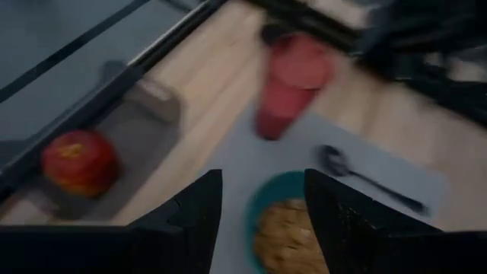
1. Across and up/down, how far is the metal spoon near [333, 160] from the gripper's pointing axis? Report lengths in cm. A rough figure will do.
The gripper should go 14 cm right and 12 cm down.
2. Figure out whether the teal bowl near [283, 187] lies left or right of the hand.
Confirmed: right.
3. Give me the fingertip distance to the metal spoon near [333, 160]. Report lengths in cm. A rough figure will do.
About 34 cm from the metal spoon near [333, 160].
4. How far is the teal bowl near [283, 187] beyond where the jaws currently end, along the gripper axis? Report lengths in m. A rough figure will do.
That'd be 0.20 m.
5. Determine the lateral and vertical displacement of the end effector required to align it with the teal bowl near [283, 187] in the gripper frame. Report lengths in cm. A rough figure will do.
The in-plane displacement from the gripper axis to the teal bowl near [283, 187] amounts to 4 cm right and 12 cm down.
